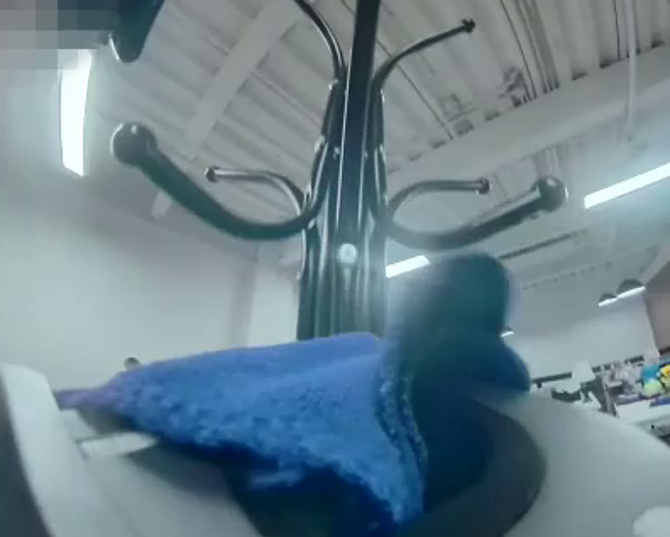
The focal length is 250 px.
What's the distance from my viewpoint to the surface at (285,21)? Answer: The surface at (285,21) sits about 0.949 meters away.
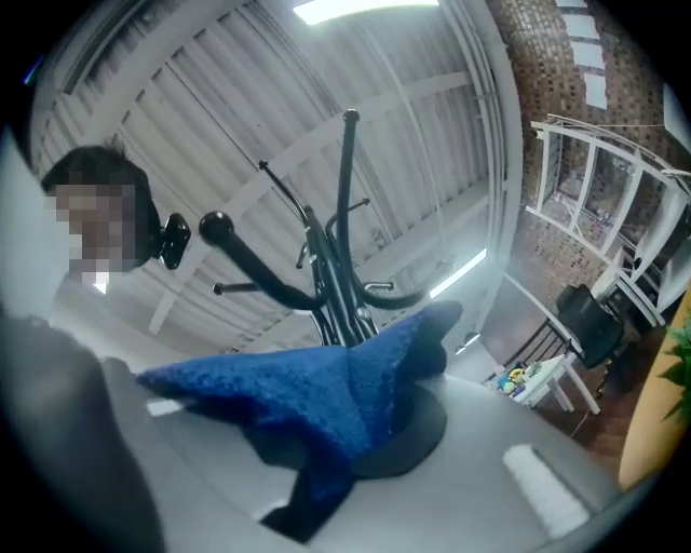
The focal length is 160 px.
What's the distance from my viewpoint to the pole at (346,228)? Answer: The pole at (346,228) sits about 0.185 meters away.
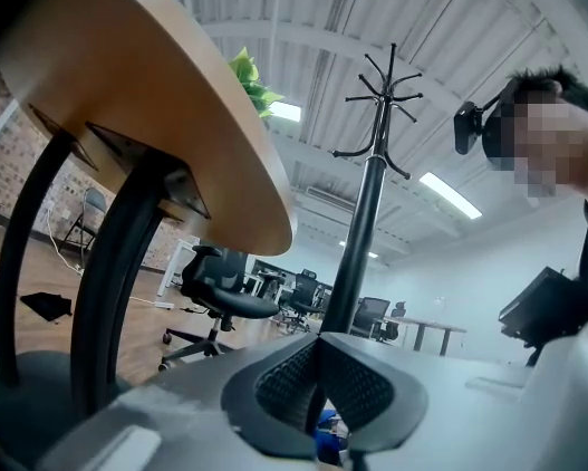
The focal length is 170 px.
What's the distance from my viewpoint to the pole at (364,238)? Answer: The pole at (364,238) sits about 0.289 meters away.
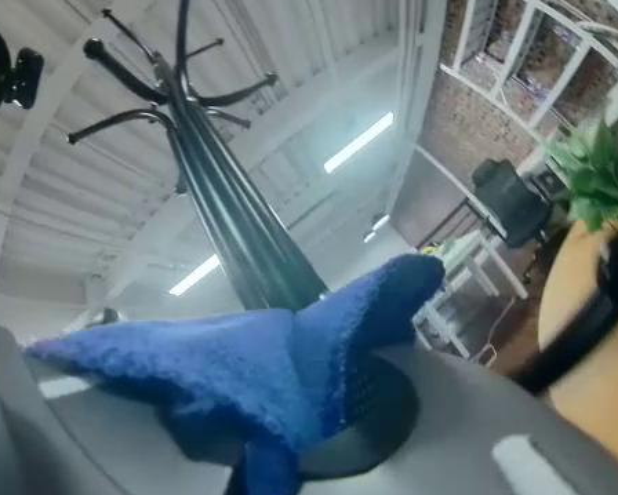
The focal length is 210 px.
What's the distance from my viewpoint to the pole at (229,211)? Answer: The pole at (229,211) sits about 0.151 meters away.
